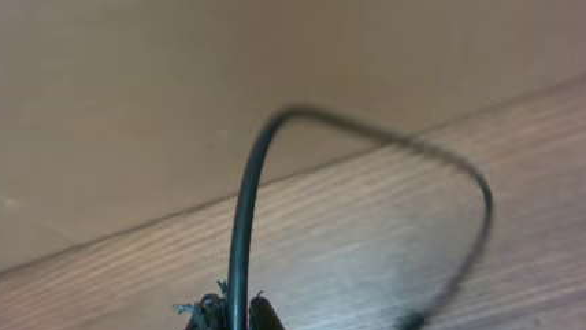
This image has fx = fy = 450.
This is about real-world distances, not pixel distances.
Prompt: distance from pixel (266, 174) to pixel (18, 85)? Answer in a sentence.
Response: A straight line from pixel (266, 174) to pixel (18, 85) would be 23.4 cm long.

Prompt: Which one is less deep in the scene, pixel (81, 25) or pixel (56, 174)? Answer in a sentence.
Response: Of pixel (56, 174) and pixel (81, 25), the one nearer the lens is pixel (81, 25).

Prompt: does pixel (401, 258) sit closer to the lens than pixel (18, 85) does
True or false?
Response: False

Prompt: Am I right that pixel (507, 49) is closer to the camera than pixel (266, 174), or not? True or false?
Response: True

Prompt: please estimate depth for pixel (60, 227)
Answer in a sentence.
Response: Relative to the camera, pixel (60, 227) sits at a depth of 40.5 cm.

